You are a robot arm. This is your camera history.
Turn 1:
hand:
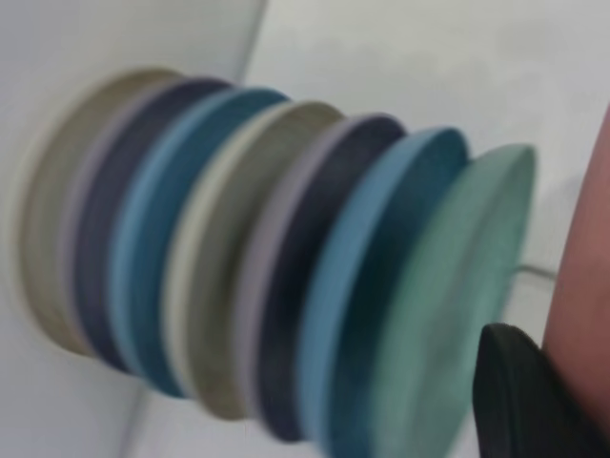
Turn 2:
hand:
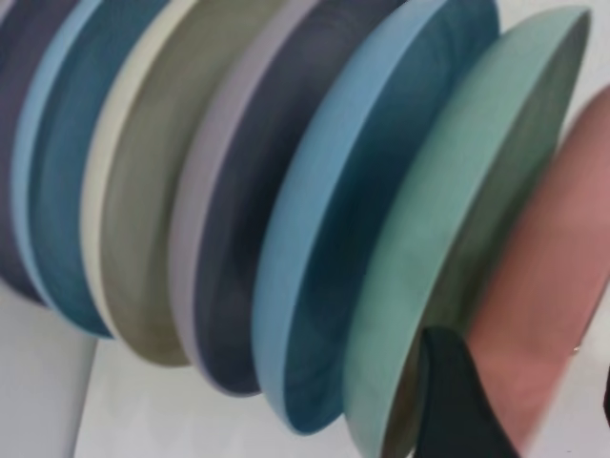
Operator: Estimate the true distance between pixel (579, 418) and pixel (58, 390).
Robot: Roughly 360 mm
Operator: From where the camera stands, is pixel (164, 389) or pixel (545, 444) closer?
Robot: Pixel (545, 444)
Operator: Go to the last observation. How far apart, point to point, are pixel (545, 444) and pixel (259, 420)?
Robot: Roughly 180 mm
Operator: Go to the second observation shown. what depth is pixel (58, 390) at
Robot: Roughly 445 mm
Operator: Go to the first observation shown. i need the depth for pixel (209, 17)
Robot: Roughly 485 mm
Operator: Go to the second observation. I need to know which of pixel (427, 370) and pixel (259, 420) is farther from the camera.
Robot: Pixel (259, 420)
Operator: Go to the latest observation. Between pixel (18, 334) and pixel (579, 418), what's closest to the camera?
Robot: Pixel (579, 418)
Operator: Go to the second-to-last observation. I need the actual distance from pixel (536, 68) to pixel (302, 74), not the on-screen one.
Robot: Roughly 181 mm
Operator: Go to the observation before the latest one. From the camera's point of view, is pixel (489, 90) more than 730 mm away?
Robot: No
